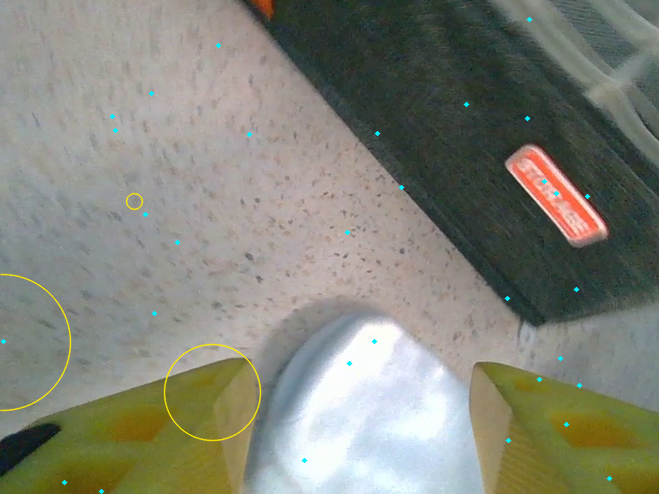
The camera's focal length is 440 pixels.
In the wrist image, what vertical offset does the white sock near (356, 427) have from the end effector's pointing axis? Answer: Down 3.7 inches.
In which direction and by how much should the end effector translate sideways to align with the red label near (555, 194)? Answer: Right 3.1 inches.
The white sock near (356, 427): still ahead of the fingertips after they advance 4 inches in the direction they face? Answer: No.
